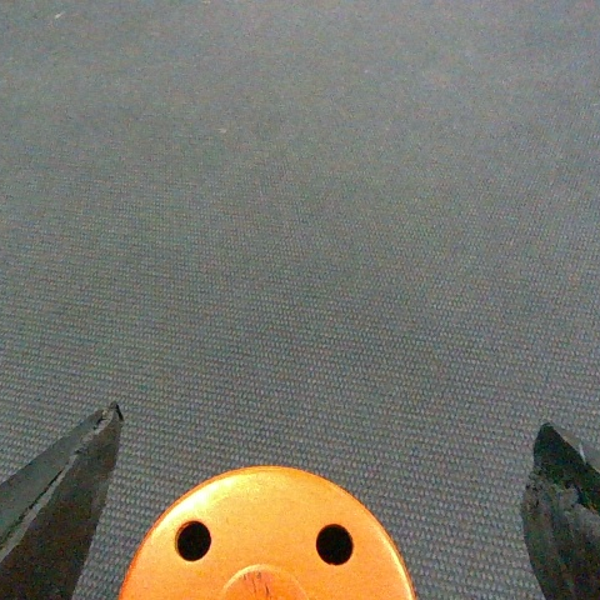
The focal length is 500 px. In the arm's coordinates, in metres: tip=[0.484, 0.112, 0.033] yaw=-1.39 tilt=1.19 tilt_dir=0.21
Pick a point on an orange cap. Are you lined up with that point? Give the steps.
Orange cap: pixel (264, 535)
Spot straight below the gripper: (306, 516)
Gap right in the picture: about -0.007 m
Gap up in the picture: about -0.024 m
Picture right, in the arm's axes = (cos(yaw), sin(yaw)) = (cos(-1.39), sin(-1.39)) = (0.180, -0.984)
Picture up, in the arm's axes = (-sin(yaw), cos(yaw)) = (0.984, 0.180)
Move = gap right * picture right + gap up * picture up = -0.007 * (0.180, -0.984) + (-0.024) * (0.984, 0.180) = (-0.025, 0.003) m
New position = tip + move = (0.484, 0.112) + (-0.025, 0.003) = (0.459, 0.115) m
Distance to move = sqrt((-0.025)^2 + 0.003^2) = 0.025 m
Lined up (within 0.02 m)? 0.025 >= 0.02, so no
